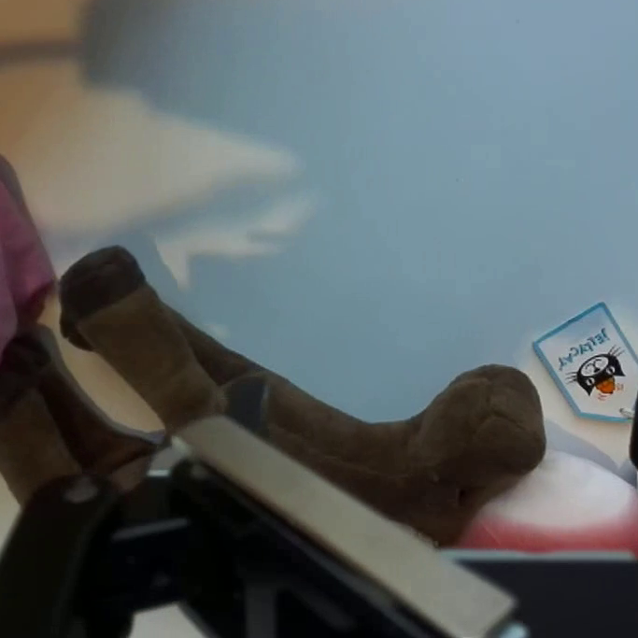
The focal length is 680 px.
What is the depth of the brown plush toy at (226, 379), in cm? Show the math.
Real size ≈ 19.9 cm
Opposite edges: (61, 329), (527, 472)
Size in pixels = √((527 - 61)² + (472 - 329)²) = 487 px
Distance from the camera = focal length · real size / size in pixels = 680 · 19.9 / 487 = 27.8 cm
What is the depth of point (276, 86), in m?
0.255
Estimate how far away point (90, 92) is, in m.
0.260
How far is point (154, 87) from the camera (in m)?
0.258
